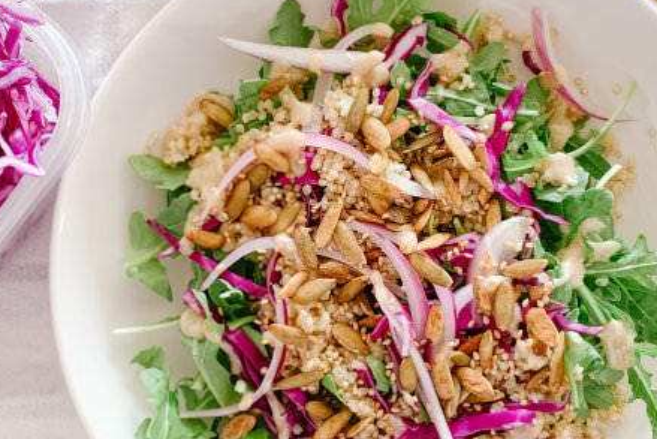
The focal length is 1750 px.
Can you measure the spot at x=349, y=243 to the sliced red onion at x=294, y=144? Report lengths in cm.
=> Roughly 3.4 centimeters.
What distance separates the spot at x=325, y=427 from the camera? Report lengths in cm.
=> Roughly 52.5 centimeters.
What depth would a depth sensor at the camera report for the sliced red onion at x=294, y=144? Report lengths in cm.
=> Roughly 52.3 centimeters.
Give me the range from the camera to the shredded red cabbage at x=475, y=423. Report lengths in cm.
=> Roughly 52.4 centimeters.
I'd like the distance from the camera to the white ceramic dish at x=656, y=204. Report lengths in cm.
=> Roughly 56.7 centimeters.
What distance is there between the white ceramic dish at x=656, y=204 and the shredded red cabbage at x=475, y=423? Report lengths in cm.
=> Roughly 10.0 centimeters.
